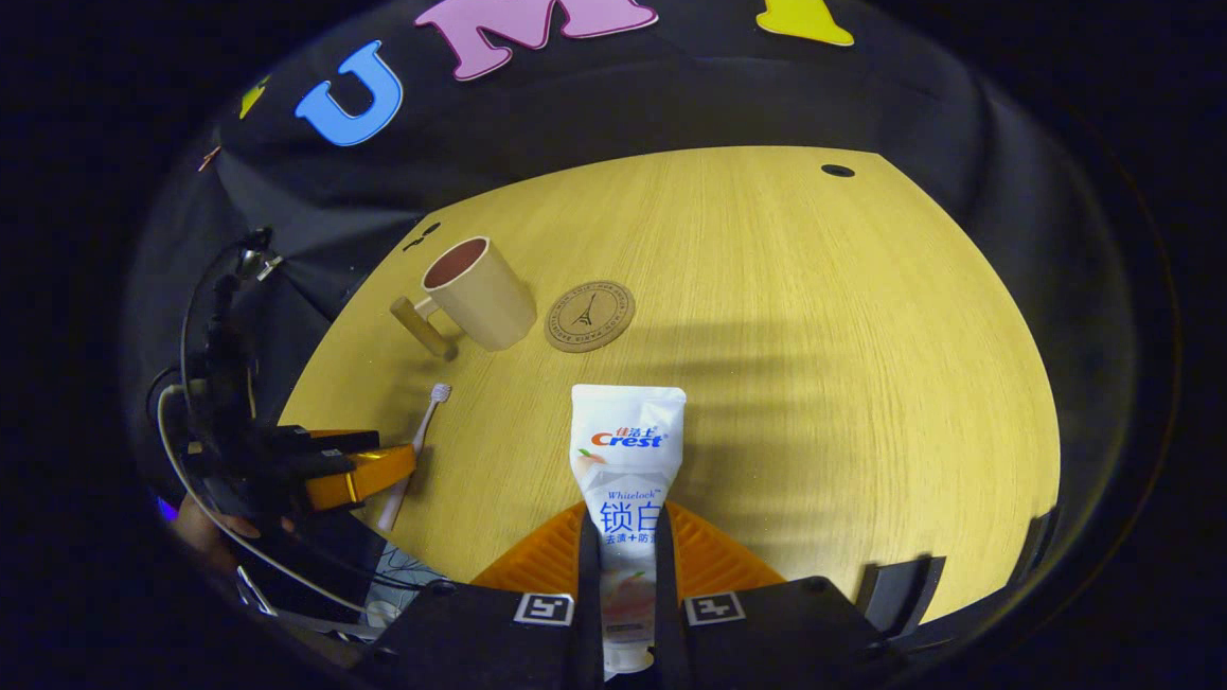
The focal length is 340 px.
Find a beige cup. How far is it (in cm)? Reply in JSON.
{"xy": [472, 285], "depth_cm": 26.3}
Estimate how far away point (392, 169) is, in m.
0.533
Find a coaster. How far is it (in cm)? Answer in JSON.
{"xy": [590, 317], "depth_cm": 31.5}
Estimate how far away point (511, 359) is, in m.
0.316
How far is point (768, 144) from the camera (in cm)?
44.1
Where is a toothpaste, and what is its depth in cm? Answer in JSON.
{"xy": [627, 418], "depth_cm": 14.2}
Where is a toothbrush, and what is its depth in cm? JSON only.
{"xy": [439, 389], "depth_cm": 31.2}
